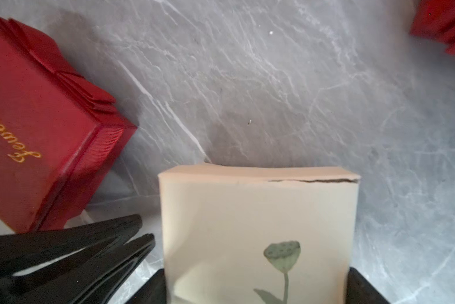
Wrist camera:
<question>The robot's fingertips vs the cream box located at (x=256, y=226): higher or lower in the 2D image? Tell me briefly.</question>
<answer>The robot's fingertips are lower in the 2D image.</answer>
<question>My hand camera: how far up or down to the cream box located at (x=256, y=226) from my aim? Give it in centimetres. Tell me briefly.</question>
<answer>2.8 cm up relative to the gripper axis.</answer>
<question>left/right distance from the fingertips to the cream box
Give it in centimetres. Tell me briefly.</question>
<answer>About 0.1 cm to the left.</answer>
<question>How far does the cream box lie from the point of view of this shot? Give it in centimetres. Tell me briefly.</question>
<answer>Looks like 8.6 cm.</answer>
